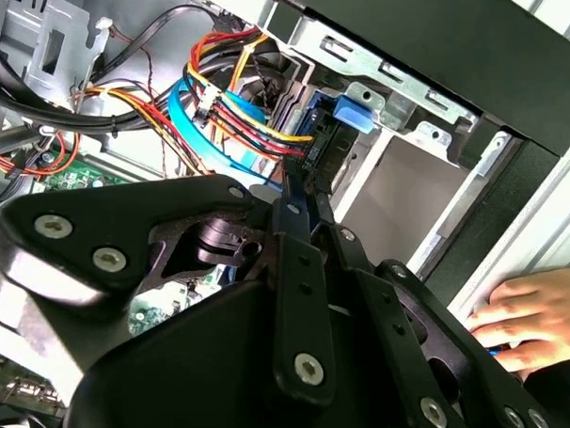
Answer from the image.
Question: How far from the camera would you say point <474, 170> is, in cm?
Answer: 16.0 cm

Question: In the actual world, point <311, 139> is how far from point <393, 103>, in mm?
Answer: 39 mm

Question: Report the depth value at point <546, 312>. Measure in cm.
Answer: 36.2 cm

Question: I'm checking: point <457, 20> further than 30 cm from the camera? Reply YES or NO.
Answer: NO

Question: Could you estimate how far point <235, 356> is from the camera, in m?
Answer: 0.068 m

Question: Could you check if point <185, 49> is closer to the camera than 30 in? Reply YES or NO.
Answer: YES

